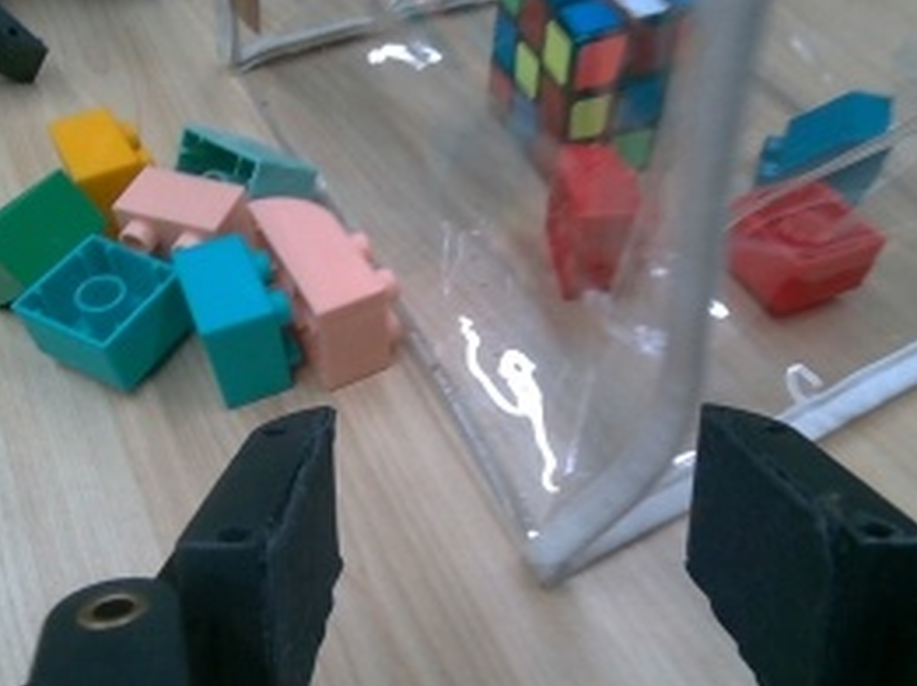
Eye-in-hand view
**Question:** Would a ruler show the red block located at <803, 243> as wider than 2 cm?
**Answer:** yes

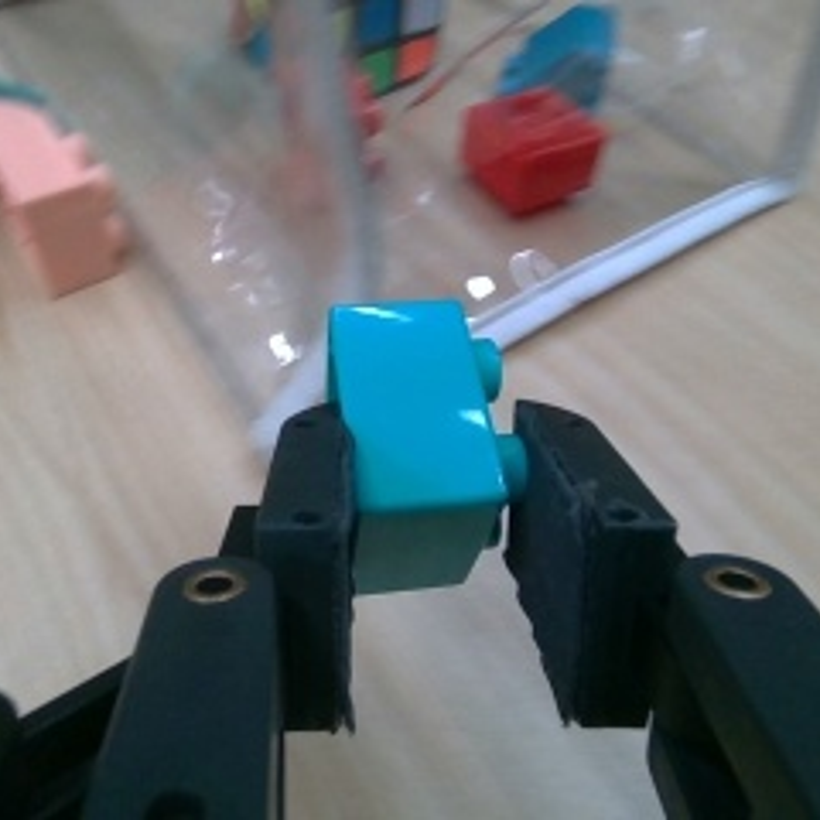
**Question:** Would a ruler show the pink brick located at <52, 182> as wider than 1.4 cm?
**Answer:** yes

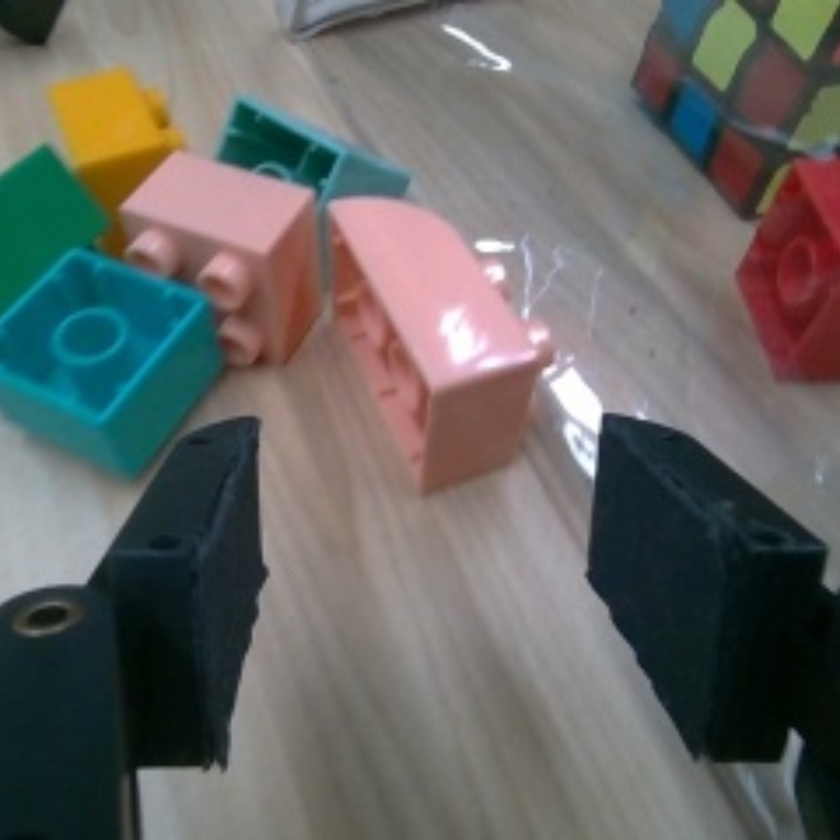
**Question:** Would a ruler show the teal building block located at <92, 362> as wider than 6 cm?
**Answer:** no

